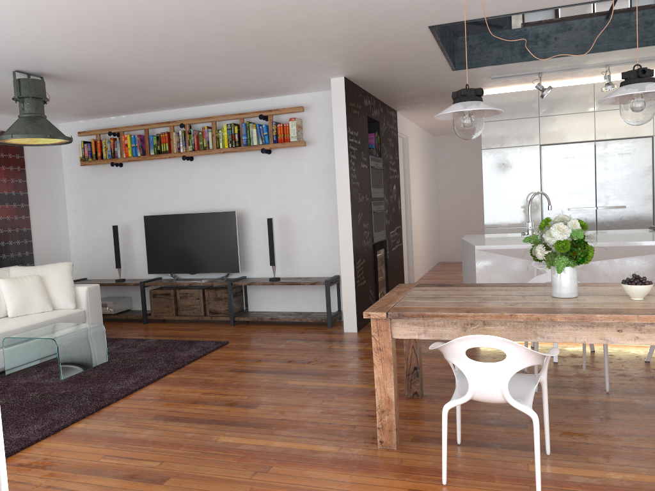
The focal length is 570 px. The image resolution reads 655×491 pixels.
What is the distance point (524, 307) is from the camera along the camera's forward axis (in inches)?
110

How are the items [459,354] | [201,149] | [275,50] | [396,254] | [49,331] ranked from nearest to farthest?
1. [459,354]
2. [275,50]
3. [49,331]
4. [201,149]
5. [396,254]

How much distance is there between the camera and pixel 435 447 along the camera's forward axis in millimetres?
2963

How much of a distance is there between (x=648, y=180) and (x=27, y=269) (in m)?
6.51

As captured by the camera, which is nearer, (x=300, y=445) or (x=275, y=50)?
(x=300, y=445)

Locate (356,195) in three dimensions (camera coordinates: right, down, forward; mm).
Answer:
(295, -508, 5743)

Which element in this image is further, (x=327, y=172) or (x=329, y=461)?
(x=327, y=172)

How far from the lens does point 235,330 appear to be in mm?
6072

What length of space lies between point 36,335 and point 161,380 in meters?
1.15

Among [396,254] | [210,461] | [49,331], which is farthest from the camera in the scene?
[396,254]

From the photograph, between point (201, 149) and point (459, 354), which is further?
point (201, 149)

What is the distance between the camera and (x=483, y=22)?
16.3ft

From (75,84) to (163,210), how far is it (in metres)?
2.04

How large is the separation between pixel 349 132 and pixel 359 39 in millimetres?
1386

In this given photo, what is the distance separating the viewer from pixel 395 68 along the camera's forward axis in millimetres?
5222

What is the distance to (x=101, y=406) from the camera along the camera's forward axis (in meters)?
3.82

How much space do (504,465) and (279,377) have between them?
1996mm

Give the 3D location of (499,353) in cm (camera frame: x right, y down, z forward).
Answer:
(141, 88, 464)

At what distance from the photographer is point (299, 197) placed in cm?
631

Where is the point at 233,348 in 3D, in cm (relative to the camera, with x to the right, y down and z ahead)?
(-87, 96, 530)

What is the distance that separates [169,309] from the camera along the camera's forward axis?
658cm

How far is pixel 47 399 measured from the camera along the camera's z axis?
402 cm

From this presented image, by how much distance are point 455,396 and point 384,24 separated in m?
2.58
